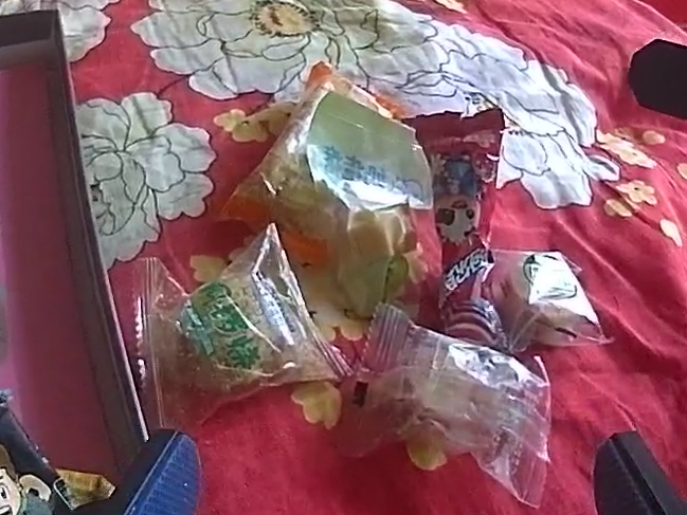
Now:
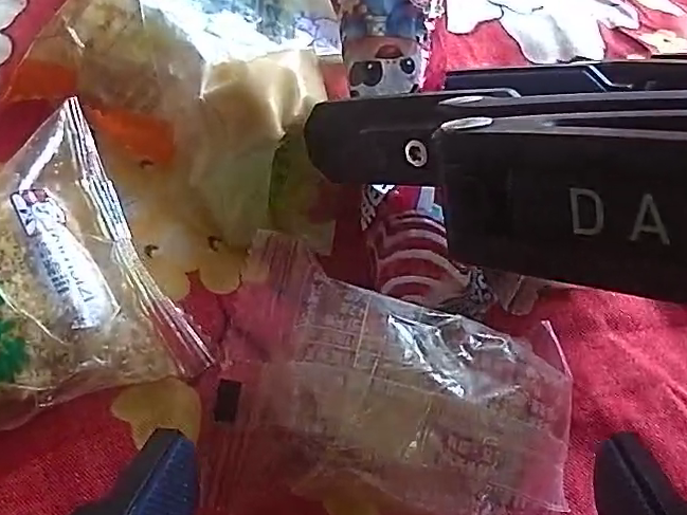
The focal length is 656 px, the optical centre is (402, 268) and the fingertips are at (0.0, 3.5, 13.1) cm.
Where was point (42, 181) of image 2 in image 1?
[262, 268]
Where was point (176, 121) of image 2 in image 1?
[328, 241]
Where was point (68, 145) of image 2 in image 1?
[271, 250]
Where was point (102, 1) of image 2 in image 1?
[282, 165]
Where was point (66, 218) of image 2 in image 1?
[276, 289]
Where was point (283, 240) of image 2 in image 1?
[389, 313]
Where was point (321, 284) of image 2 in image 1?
[413, 331]
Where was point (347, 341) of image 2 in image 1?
[428, 358]
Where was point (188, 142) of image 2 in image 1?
[336, 254]
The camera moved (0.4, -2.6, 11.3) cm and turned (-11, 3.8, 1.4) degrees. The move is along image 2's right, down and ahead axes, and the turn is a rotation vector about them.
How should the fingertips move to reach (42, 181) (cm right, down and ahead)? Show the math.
Match in image 1: (262, 268)
Lens distortion: too large to triangulate
Estimated depth ≈ 11.5 cm
Right of the camera ≈ -7.1 cm
Down from the camera ≈ -1.7 cm
From the fingertips = (right, down, depth) − fingertips = (-7.1, -1.7, 11.5) − (0.0, 3.5, 13.1) = (-7.1, -5.2, -1.6) cm
Between the fingers? no
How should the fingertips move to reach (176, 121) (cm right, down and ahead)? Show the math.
Match in image 1: (328, 241)
Lens distortion: too large to triangulate
Estimated depth ≈ 13.8 cm
Right of the camera ≈ -5.1 cm
Down from the camera ≈ -3.3 cm
From the fingertips = (right, down, depth) − fingertips = (-5.1, -3.3, 13.8) − (0.0, 3.5, 13.1) = (-5.1, -6.8, 0.7) cm
Between the fingers? no
